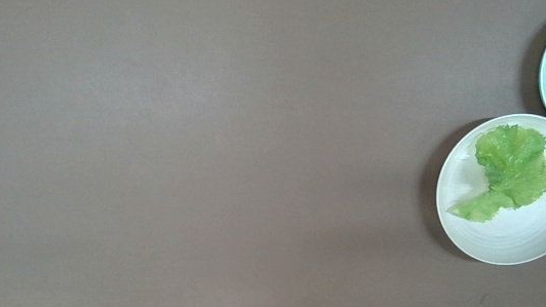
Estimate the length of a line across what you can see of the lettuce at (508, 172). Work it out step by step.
Real size: about 14.3 cm
Endpoints: (488, 220), (528, 129)
Size in the image = sqrt((528 - 488)^2 + (220 - 129)^2) = 99 px
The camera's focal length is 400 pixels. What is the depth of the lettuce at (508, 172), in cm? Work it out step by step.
Distance = focal length * real size / size in the image = 400 * 14.3 / 99 = 57.8 cm
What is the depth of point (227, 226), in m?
0.632
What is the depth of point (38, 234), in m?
0.643
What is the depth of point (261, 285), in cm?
64.9
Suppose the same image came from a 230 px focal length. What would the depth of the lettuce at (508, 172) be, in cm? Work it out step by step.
Distance = focal length * real size / size in the image = 230 * 14.3 / 99 = 33.2 cm
